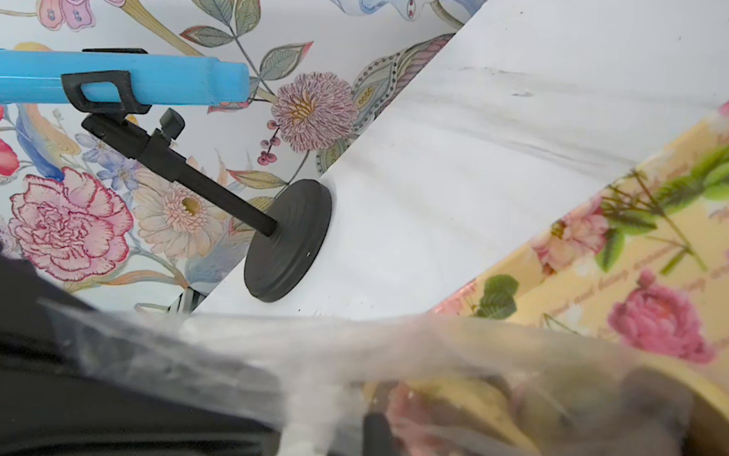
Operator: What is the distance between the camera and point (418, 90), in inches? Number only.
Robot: 14.9
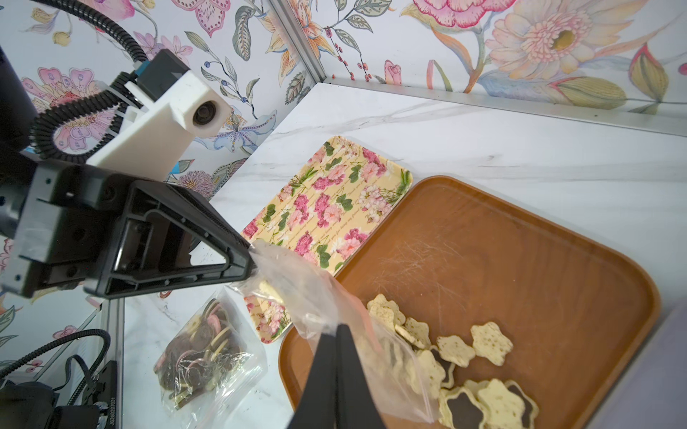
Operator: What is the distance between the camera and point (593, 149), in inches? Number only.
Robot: 10.2
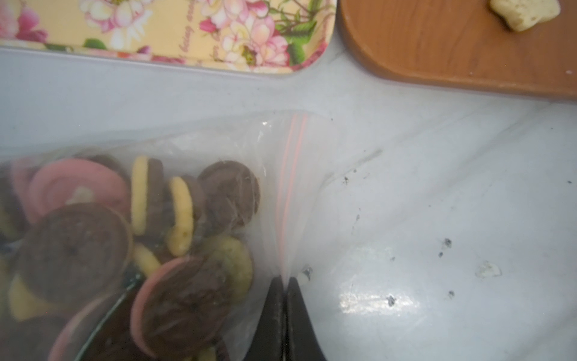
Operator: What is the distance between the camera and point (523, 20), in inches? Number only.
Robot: 3.9
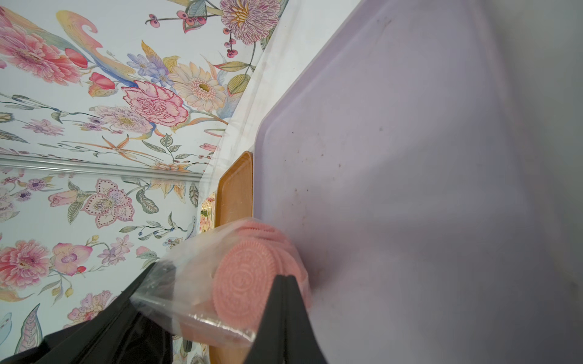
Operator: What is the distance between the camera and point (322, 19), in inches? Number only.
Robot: 7.0
